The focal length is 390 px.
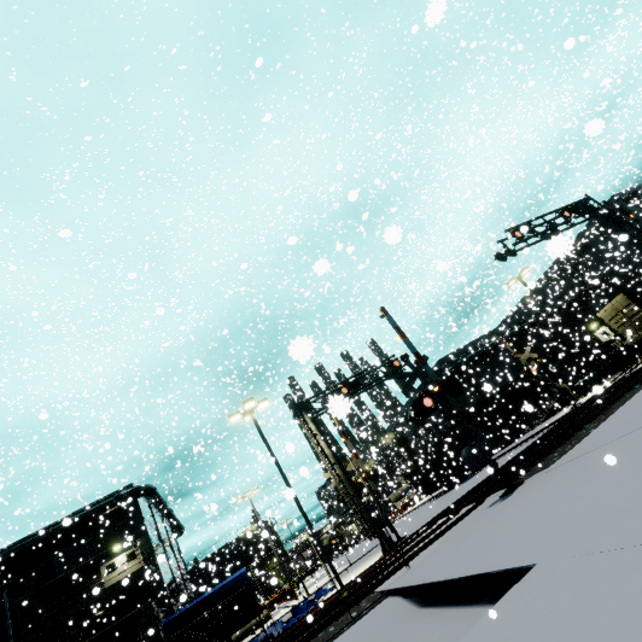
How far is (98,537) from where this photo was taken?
3153cm

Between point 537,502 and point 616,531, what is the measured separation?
171 inches

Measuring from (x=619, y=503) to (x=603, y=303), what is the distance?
44810 mm

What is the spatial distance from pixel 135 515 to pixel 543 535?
35.3m

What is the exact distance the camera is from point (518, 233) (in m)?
19.6

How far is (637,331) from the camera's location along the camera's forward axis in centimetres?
2859

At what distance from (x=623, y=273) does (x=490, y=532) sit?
59.3 metres

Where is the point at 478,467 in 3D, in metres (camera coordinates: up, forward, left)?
(-4.48, 12.18, -4.79)

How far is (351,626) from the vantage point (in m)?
10.1

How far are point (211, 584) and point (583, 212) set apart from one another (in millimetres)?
75418

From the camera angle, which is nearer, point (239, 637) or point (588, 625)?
point (588, 625)

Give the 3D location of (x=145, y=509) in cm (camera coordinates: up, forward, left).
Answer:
(-1822, 3699, 1705)

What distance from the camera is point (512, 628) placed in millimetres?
3969

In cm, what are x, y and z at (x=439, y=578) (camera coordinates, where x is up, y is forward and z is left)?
(-509, 787, -233)

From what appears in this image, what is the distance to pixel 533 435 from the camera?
3142cm

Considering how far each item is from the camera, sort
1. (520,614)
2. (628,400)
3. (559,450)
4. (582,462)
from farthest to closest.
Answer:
(628,400) > (559,450) > (582,462) > (520,614)

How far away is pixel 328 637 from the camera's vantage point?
10.2 metres

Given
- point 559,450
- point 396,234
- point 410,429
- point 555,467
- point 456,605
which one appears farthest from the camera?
point 410,429

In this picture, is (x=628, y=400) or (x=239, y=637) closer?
(x=628, y=400)

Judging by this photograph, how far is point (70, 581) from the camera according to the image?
29517 mm

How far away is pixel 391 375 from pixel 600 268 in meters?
52.6

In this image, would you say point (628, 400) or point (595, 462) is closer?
point (595, 462)

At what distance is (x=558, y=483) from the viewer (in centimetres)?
885
